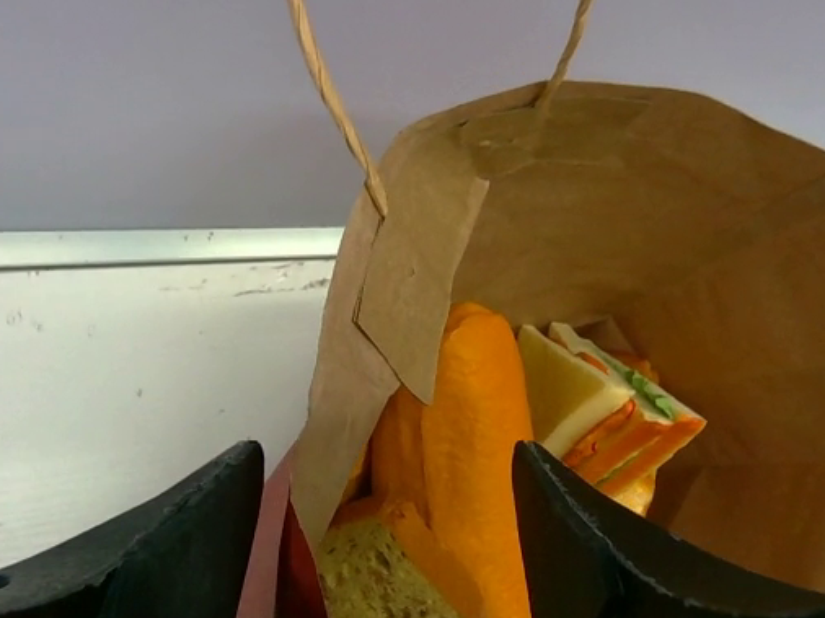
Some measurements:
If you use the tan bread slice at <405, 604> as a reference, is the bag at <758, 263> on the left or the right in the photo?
Right.

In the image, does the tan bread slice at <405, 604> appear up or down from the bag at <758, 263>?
Down.

